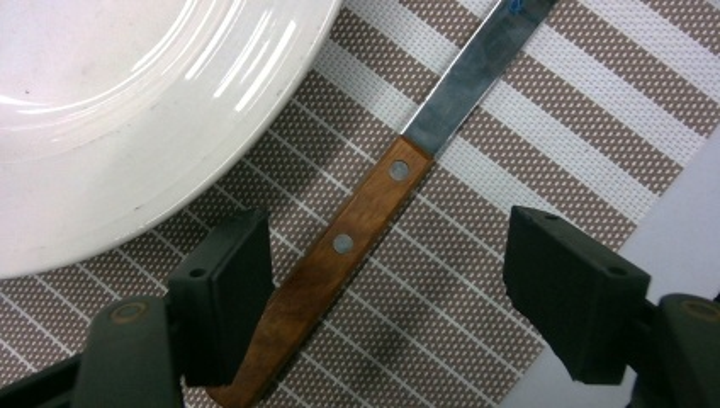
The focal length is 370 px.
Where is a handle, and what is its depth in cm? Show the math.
Position in the image: (301, 301)
Edge pixels: (301, 262), (339, 291)
Span in the image = sqrt((339 - 301)^2 + (291 - 262)^2) = 48 px
Actual span ≈ 1.5 cm
Depth = focal length * actual span / span in the image = 370 * 1.5 / 48 = 11.6 cm
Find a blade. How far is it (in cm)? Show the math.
Position in the image: (496, 43)
Edge pixels: (460, 52), (495, 79)
Span in the image = sqrt((495 - 460)^2 + (79 - 52)^2) = 44 px
Actual span ≈ 1.4 cm
Depth = focal length * actual span / span in the image = 370 * 1.4 / 44 = 11.8 cm
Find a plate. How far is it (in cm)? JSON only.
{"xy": [146, 89], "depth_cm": 11.6}
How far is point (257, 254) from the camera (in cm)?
8.7
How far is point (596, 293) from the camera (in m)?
0.07
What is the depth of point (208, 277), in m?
0.06
